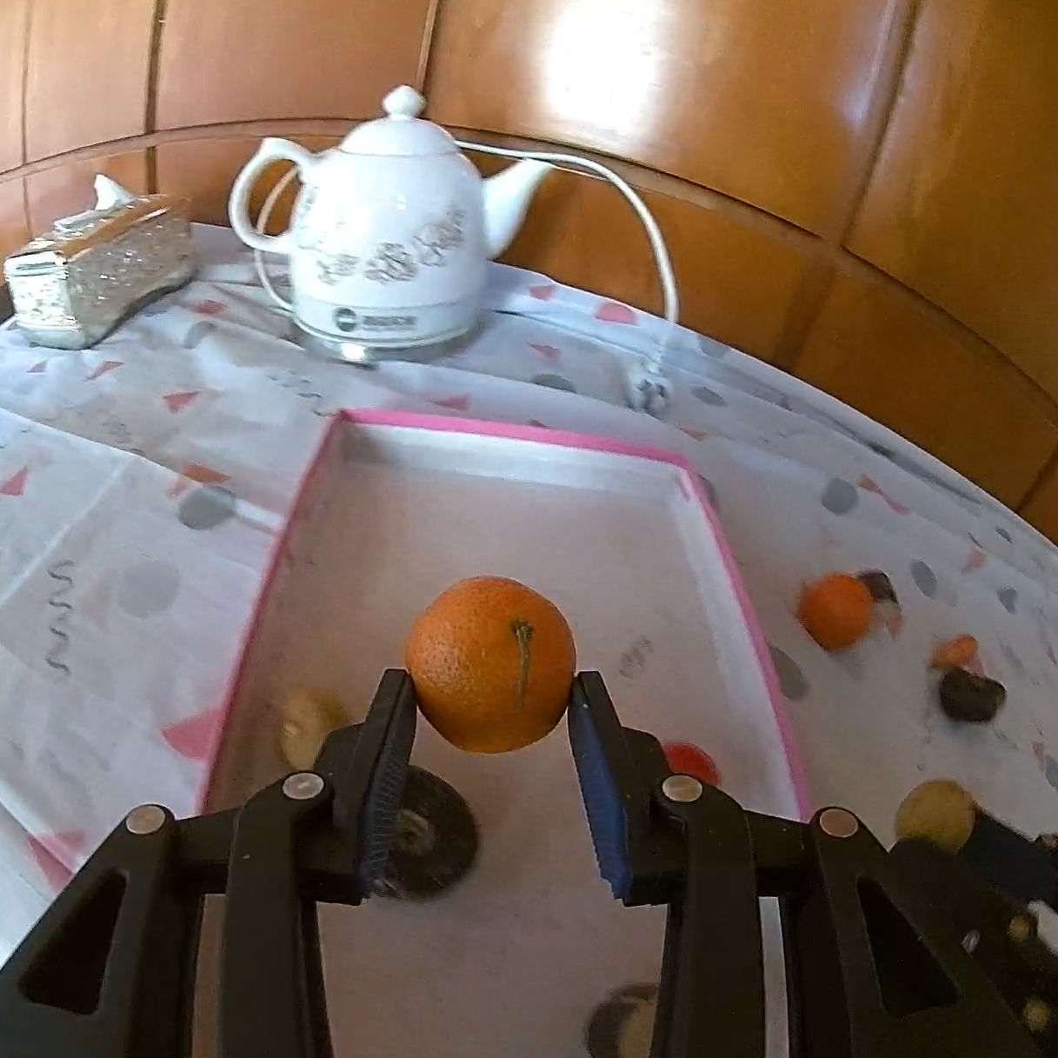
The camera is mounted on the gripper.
1. If a gradient fades the image to black at its top edge, which of the white ceramic electric kettle or the orange at (490, 664) would be dimmed more?
the white ceramic electric kettle
2. Would cropping away the left half of the photo leave the part of the pink-rimmed tray at (732, 588) in it?
yes
3. Pulled directly away from the camera, would the white ceramic electric kettle lead the way ahead of the orange at (490, 664)?
yes
4. With focus locked on the orange at (490, 664), does the white ceramic electric kettle sit behind the focus or in front of the focus?
behind the focus
